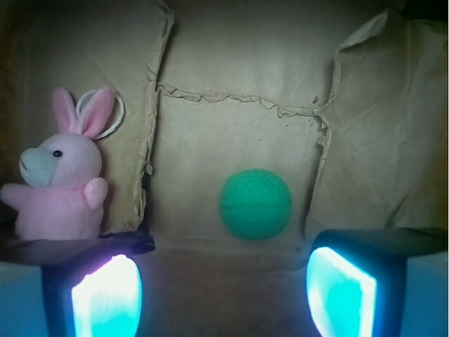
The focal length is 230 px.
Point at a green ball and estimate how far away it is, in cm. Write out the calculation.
Pixel: (256, 198)
Endpoints: (220, 204), (291, 204)
Size in the image = 291 - 220 = 71 px
True size ~ 3.6 cm
Distance from the camera = focal length * true size / size in the image = 230 * 3.6 / 71 = 11.7 cm
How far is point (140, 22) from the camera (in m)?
0.129
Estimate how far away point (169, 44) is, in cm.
13.3
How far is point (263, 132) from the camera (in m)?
0.139
